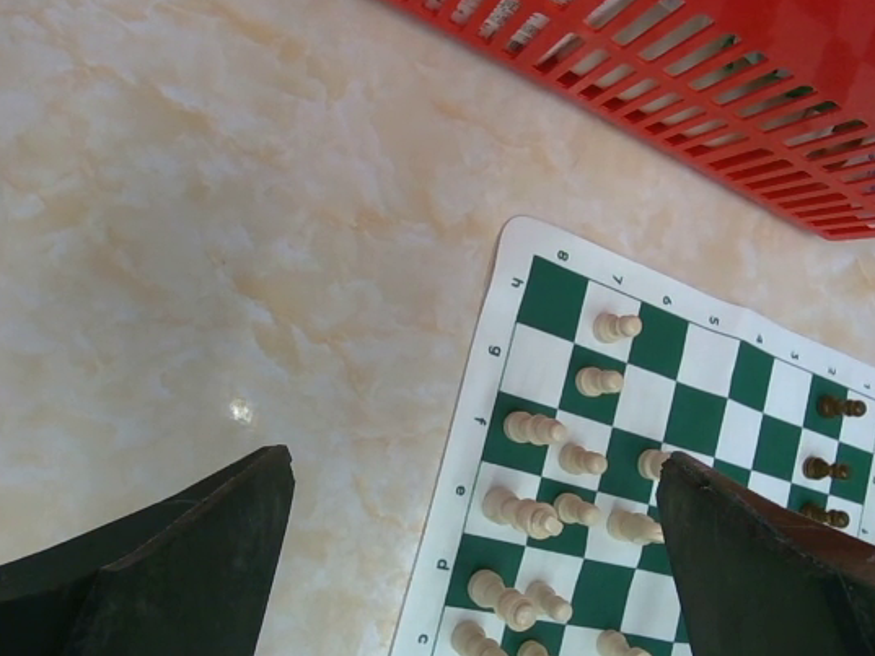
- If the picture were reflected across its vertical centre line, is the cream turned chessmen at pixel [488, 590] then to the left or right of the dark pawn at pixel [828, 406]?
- Right.
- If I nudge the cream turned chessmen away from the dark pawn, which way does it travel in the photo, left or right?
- Left.
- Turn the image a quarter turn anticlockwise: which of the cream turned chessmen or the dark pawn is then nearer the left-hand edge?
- The dark pawn.
